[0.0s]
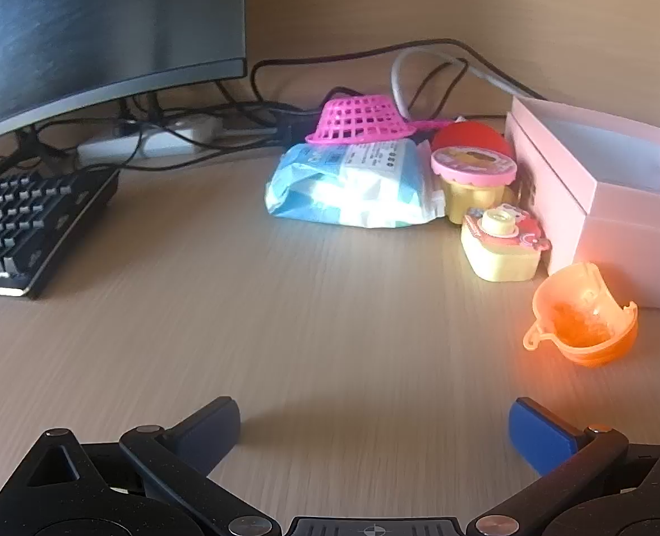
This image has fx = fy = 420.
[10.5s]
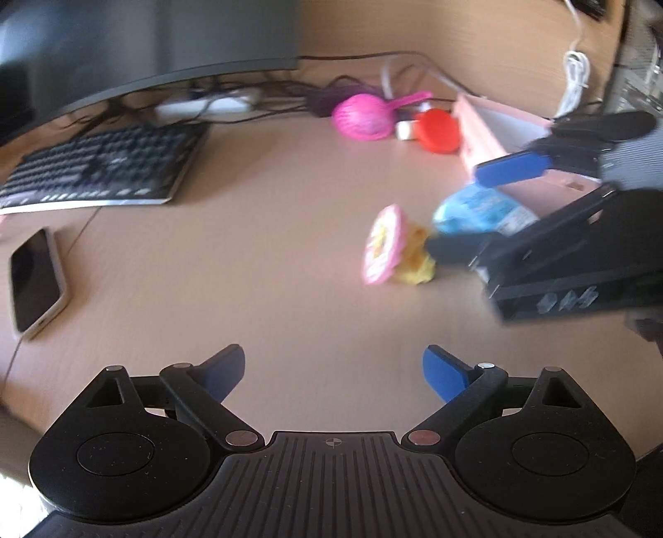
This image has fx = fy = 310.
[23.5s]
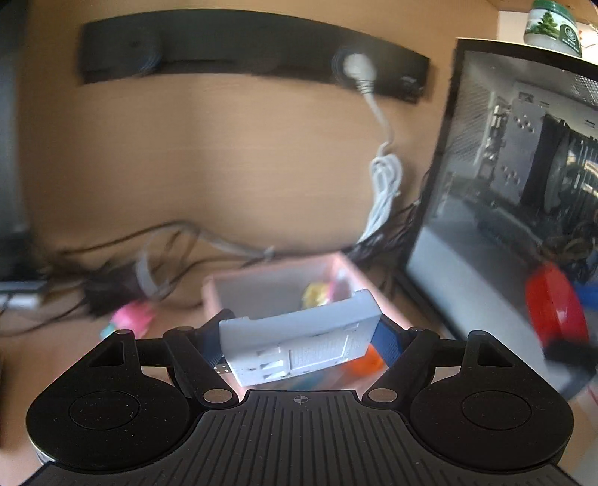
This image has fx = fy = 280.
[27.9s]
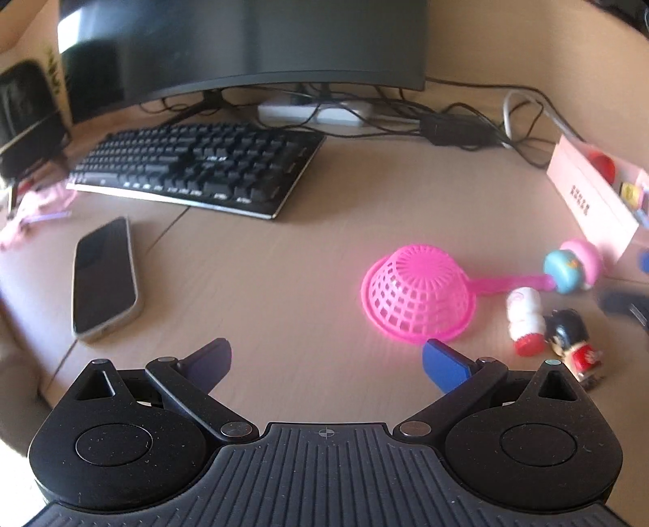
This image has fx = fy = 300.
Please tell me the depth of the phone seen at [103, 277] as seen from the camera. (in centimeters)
Approximately 21.7 cm
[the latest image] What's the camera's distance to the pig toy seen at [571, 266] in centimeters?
Approximately 18.7 cm
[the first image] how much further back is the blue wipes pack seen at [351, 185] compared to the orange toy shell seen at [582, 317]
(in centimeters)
Approximately 7.8 cm
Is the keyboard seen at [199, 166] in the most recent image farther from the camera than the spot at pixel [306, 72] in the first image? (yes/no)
No
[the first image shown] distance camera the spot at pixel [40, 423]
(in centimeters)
Approximately 15.3 cm
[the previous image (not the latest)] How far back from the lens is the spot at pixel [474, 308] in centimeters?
Approximately 32.6 cm
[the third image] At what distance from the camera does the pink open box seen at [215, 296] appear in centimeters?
Approximately 30.0 cm
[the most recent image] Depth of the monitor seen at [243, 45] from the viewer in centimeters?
Approximately 31.1 cm
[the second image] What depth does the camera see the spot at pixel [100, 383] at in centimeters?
Approximately 7.3 cm
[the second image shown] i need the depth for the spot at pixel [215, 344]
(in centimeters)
Approximately 19.1 cm
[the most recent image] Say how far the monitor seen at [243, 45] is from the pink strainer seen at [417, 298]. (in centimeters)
Approximately 37.5 cm
